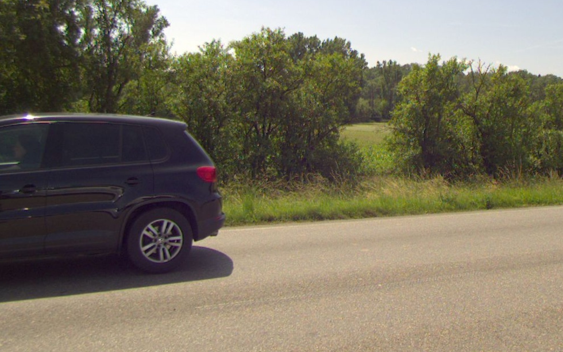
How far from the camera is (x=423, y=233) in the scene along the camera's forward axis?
8.29 metres

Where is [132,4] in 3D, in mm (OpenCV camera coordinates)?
(-4715, -5280, 18334)

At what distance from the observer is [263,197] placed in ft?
21.9

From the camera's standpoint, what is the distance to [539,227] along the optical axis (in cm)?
882

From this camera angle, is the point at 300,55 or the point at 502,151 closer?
the point at 300,55

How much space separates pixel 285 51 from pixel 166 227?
14.0 metres

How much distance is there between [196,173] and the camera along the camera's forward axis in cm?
630

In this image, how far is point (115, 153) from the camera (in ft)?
20.9

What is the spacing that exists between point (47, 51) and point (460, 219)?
1199 cm

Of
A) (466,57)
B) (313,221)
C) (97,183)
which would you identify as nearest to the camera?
(97,183)

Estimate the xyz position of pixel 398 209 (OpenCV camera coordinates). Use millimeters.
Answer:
(2287, 624, 10919)

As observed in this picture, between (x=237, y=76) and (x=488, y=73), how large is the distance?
10302 millimetres

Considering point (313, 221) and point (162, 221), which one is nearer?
point (162, 221)

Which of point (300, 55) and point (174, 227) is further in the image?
point (300, 55)

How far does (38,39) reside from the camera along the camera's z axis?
15.4m

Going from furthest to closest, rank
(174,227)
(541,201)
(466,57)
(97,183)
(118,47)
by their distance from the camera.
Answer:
(466,57) → (118,47) → (541,201) → (174,227) → (97,183)

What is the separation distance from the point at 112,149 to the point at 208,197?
114 cm

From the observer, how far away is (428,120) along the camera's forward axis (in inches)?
877

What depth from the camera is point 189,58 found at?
1794 centimetres

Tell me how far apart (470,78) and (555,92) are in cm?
528

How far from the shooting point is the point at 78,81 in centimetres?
1632

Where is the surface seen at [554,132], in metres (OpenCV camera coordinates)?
(12.10, -1.82, 23.94)

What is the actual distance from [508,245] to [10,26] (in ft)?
42.4
